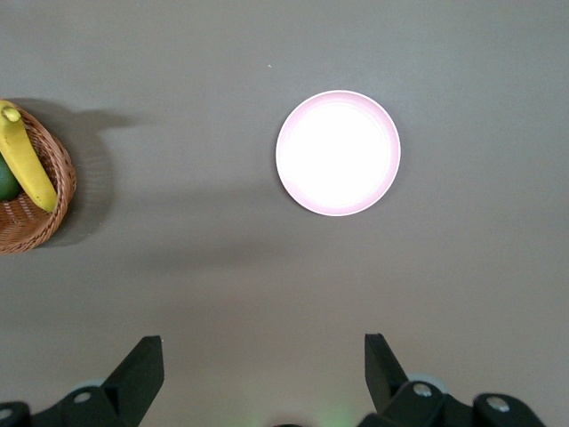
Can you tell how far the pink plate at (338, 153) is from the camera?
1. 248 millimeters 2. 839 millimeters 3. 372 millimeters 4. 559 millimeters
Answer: 4
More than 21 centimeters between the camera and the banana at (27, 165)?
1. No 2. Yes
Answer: 2
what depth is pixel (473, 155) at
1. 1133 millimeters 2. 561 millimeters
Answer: 2
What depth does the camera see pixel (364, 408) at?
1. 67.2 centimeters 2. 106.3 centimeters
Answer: 1
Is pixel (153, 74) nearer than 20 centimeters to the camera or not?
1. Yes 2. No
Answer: 2
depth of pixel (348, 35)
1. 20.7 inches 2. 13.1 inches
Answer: 1
